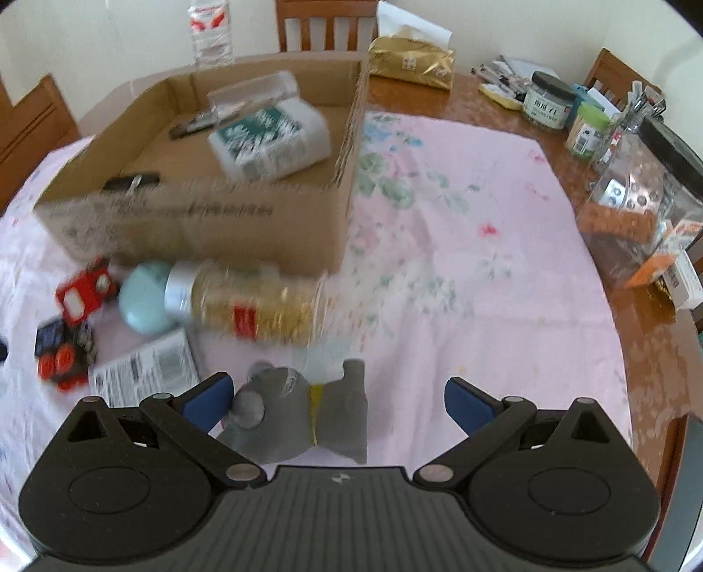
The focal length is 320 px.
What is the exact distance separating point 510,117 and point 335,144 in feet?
0.960

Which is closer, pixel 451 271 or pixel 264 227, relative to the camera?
pixel 264 227

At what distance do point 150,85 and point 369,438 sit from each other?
0.709 m

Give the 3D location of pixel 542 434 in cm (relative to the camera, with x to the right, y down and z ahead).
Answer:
(5.9, 3.9, 7.6)

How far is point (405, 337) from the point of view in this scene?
199 millimetres

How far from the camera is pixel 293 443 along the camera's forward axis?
12.6 centimetres

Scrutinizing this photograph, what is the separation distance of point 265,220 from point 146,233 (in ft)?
0.292

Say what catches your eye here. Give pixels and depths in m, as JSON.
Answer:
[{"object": "cardboard box", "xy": [211, 225], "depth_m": 0.177}]

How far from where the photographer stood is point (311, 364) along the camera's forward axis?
0.626ft

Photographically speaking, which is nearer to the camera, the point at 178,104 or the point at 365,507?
the point at 365,507

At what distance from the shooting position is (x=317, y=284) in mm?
195

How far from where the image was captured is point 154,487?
4.6cm

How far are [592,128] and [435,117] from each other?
8.80 inches

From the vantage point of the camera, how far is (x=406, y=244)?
23.7 centimetres

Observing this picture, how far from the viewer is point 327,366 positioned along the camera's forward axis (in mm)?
190

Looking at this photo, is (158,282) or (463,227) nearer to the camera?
(158,282)

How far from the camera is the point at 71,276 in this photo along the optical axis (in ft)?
0.726

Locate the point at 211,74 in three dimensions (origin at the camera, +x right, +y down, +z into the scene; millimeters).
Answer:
(-153, -269, 296)
